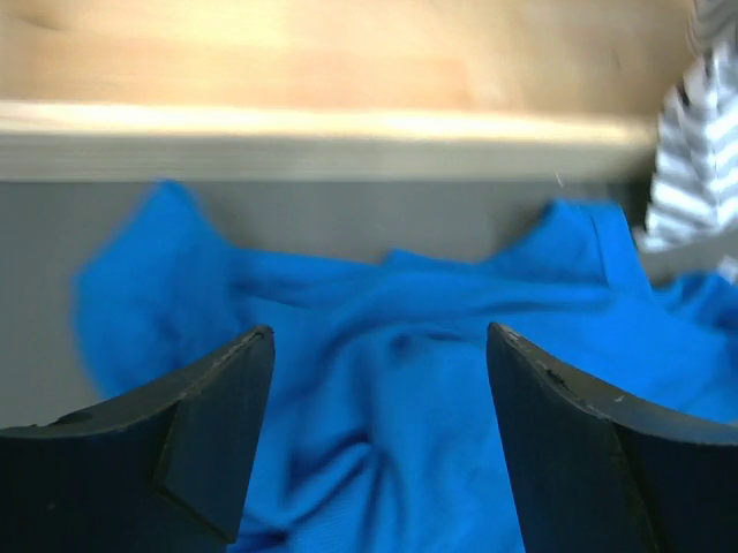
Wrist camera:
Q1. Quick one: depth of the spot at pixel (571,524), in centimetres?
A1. About 8.3 centimetres

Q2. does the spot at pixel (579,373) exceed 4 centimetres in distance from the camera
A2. Yes

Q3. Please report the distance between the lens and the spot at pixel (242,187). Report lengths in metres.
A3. About 0.271 metres

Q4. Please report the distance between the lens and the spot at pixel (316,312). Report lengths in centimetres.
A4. About 22.9 centimetres

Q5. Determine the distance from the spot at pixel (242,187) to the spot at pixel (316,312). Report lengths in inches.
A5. About 3.8 inches

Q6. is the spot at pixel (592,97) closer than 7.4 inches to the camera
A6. No

